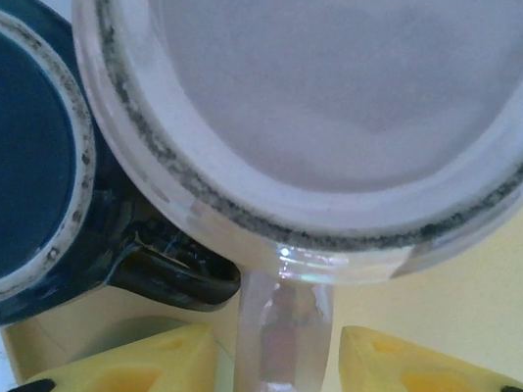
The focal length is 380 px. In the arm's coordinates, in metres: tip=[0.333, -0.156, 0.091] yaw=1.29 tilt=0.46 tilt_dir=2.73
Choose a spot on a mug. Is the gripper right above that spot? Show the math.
Mug: pixel (59, 226)
Where the gripper would land: (278, 345)
Gap right in the image ≈ -0.050 m
Gap up in the image ≈ 0.029 m
Image right, in the arm's axes = (cos(yaw), sin(yaw)) = (cos(1.29), sin(1.29)) = (0.277, 0.961)
Image up, in the arm's axes = (-sin(yaw), cos(yaw)) = (-0.961, 0.277)
Move = gap right · image right + gap up · image up = -0.050 · (0.277, 0.961) + 0.029 · (-0.961, 0.277) = (-0.042, -0.040) m
New position = tip + move = (0.333, -0.156) + (-0.042, -0.040) = (0.291, -0.196) m
Distance to move = √((-0.042)² + (-0.040)²) = 0.058 m
Lined up (within 0.02 m)? 0.058 ≥ 0.02, so no
